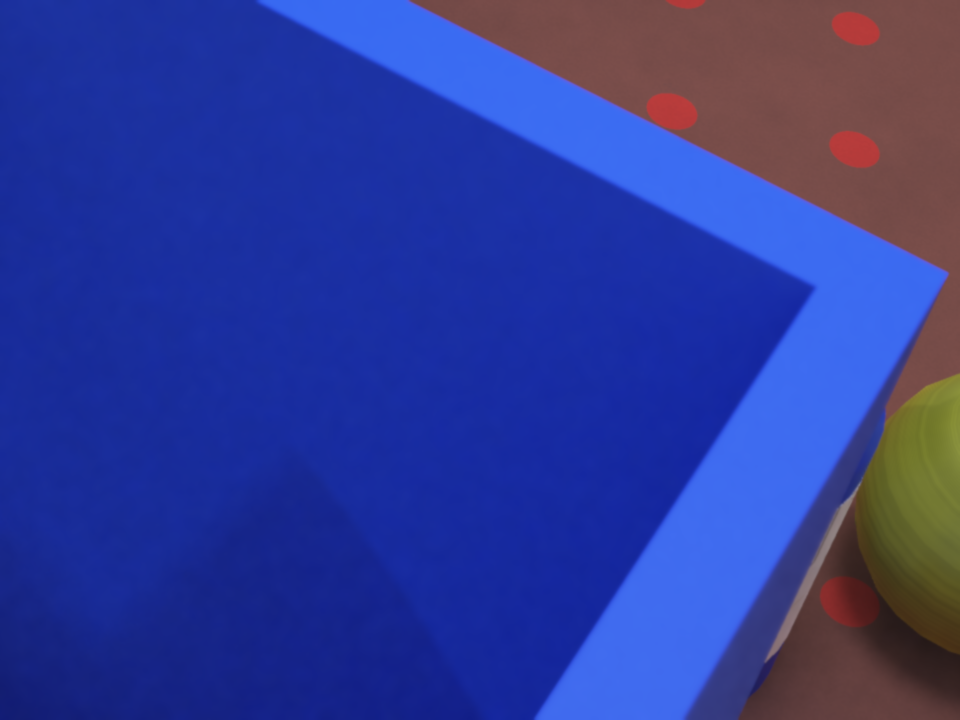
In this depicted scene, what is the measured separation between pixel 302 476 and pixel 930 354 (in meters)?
0.269

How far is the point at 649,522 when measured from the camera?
0.344 meters

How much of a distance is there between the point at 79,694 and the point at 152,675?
25 mm

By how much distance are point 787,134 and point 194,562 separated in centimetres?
29.2

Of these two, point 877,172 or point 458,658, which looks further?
point 877,172

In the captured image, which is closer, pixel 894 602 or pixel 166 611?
pixel 166 611

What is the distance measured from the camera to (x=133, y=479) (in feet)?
1.322

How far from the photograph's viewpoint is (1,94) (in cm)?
35.5

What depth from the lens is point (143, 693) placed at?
0.447 metres

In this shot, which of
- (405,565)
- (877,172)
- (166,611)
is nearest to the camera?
(405,565)

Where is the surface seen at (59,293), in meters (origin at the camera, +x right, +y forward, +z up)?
(-0.067, 0.380, 0.011)

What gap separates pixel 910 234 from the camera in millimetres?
633

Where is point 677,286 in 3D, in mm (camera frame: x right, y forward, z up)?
(26, 312, 10)

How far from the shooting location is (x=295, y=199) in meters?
0.338

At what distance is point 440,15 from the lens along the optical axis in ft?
2.159

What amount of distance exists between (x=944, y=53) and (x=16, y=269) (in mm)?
376

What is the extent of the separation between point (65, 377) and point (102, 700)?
0.088m

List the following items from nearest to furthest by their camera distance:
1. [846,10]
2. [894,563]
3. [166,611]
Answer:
[166,611] → [894,563] → [846,10]

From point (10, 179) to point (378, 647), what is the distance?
0.099 metres

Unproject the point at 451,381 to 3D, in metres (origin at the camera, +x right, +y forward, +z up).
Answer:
(-0.004, 0.346, -0.003)

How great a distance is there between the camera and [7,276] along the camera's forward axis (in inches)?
15.12

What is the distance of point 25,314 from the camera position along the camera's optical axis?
38.8cm
